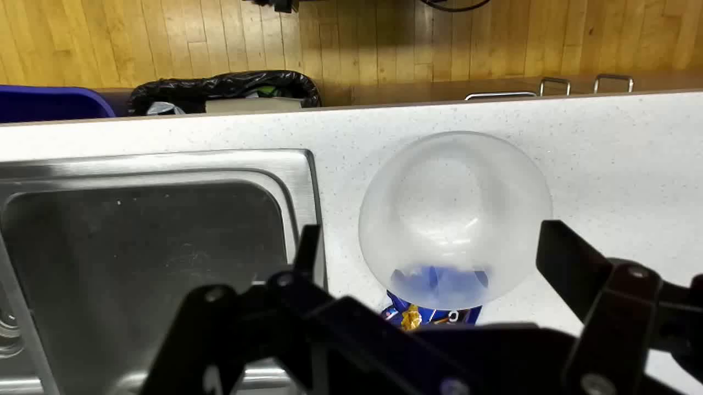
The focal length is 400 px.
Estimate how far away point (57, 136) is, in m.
0.428
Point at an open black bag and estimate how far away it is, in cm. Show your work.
Location: (186, 86)
Endpoints: (130, 96), (317, 87)
Size in the image = sqrt((317 - 130)^2 + (96 - 87)^2) = 187 px
True size ≈ 37.1 cm
Distance from the camera = focal length * true size / size in the image = 400 * 37.1 / 187 = 79.4 cm
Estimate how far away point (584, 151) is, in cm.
49.0
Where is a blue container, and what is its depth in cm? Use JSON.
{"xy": [50, 103], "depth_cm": 77.9}
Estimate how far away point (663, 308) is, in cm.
10.9
